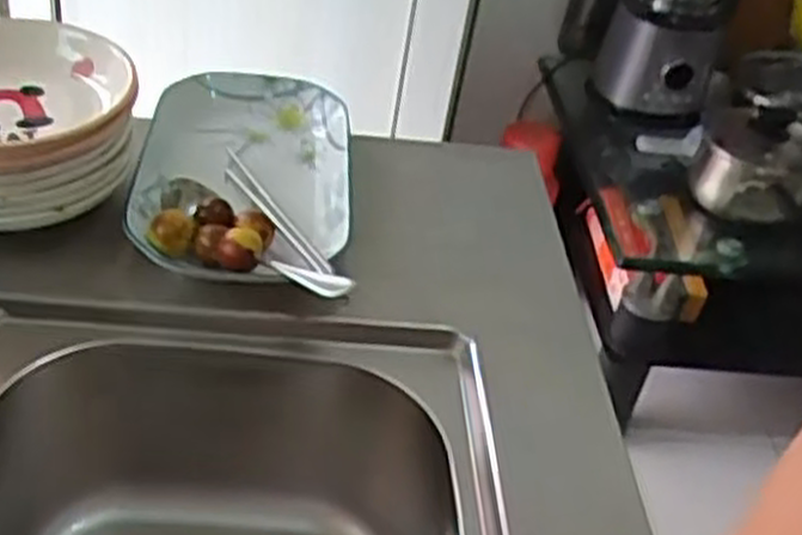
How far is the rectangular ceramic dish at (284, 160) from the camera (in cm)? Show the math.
Edges: (128, 192), (351, 191)
Actual span ≈ 19.1 cm
Span in the image = √((351 − 128)² + (192 − 191)²) = 223 px
Focal length ≈ 950 px
Depth = focal length × actual span ÷ span in the image = 950 × 19.1 ÷ 223 = 81.4 cm
